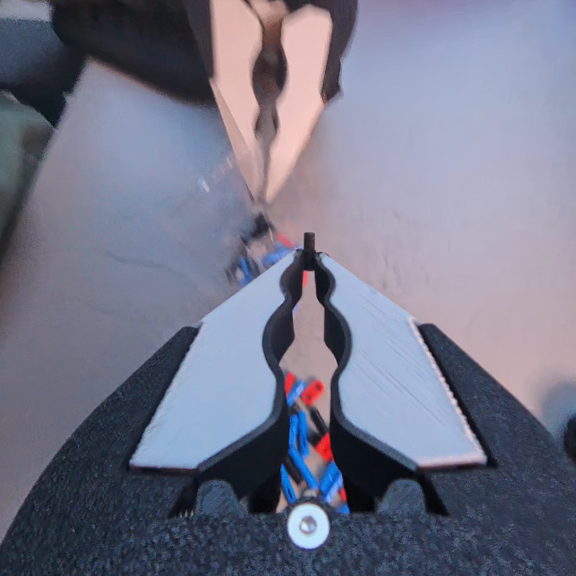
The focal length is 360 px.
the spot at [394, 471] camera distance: 64 millimeters
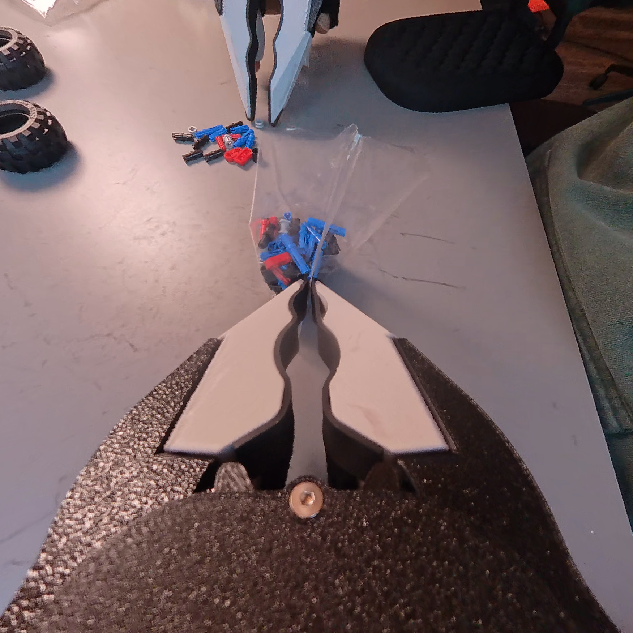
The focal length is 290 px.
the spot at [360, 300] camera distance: 187 millimeters
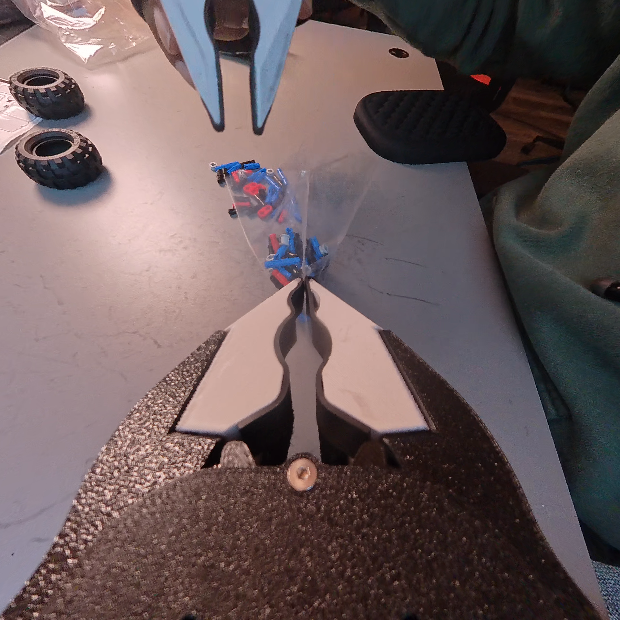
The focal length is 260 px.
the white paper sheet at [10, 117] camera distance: 256 millimeters
